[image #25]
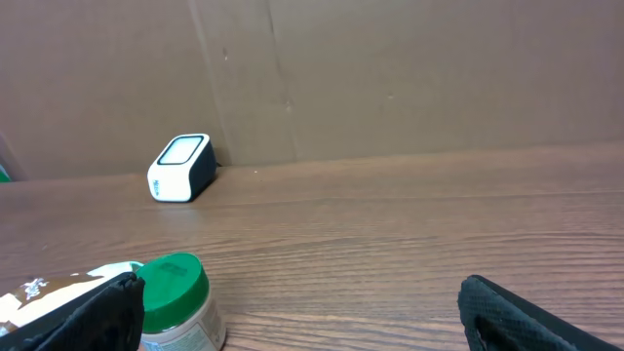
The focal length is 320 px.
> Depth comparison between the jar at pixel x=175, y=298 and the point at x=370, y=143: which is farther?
the point at x=370, y=143
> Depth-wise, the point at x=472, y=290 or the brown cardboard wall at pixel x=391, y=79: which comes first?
the point at x=472, y=290
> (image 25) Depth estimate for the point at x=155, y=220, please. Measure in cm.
52.6 cm
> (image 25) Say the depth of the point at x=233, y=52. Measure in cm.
58.6 cm
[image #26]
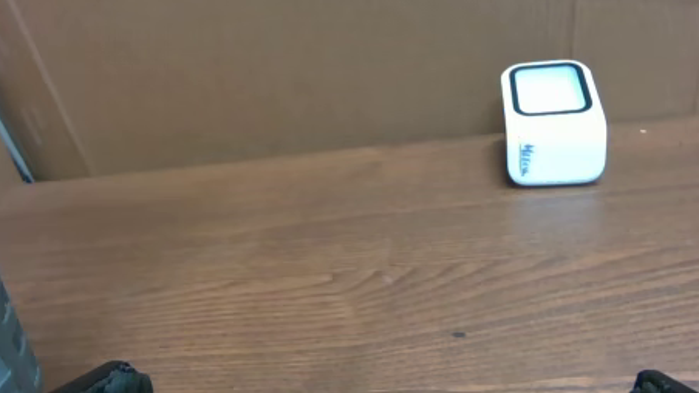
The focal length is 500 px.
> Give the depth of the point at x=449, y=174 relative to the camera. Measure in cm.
52.8 cm
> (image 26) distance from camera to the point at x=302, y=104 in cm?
63.6 cm
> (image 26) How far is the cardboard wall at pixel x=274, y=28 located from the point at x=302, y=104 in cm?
9.4 cm
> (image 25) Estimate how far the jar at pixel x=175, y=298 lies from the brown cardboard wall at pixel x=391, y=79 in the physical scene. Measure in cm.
48.3 cm
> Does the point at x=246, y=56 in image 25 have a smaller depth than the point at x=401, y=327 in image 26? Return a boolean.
false
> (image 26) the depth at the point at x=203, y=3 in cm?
59.3 cm
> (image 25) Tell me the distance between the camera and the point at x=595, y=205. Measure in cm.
39.9 cm
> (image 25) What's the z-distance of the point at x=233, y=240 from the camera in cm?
44.4 cm
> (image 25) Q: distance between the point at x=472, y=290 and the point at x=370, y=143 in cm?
54.7 cm
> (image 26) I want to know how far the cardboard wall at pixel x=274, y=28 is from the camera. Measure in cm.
59.5 cm
